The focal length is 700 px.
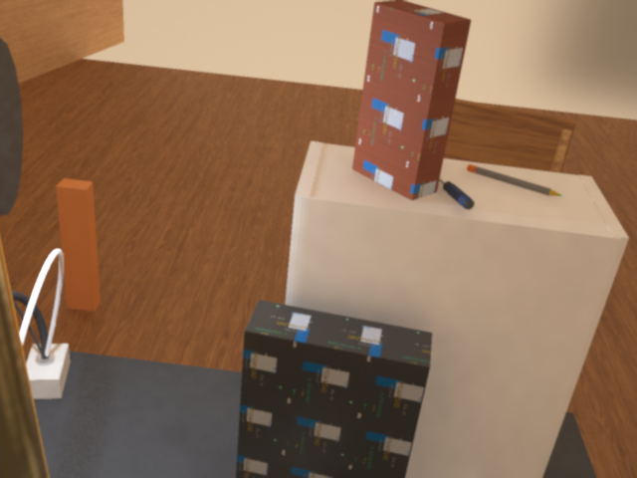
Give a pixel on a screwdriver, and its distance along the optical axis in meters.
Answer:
(458, 194), 0.731 meters

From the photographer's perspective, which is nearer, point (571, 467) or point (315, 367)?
point (315, 367)

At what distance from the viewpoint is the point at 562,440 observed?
102.9 cm

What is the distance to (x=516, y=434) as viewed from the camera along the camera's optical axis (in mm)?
834

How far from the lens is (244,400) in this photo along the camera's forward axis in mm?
744

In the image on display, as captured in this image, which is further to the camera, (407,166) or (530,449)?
(530,449)

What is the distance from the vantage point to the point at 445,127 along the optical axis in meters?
0.713

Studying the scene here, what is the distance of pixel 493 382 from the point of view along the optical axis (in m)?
0.800

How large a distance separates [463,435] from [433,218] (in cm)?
29.3

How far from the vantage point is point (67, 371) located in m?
1.039

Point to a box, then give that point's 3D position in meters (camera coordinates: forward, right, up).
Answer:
[409, 96], at (0.695, 0.090, 0.141)

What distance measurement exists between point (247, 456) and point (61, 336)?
69.16 inches

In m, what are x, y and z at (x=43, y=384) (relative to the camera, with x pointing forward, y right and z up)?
(0.979, -0.386, -0.205)

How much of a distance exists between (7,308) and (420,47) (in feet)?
1.484

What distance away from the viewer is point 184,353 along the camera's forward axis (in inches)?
92.09

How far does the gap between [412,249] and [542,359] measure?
0.200 metres

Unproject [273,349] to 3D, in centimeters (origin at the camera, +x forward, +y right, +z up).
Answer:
(70.4, -4.5, -11.0)

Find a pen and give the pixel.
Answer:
(512,180)

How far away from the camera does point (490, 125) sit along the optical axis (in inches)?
88.16

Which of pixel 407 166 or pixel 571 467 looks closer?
pixel 407 166
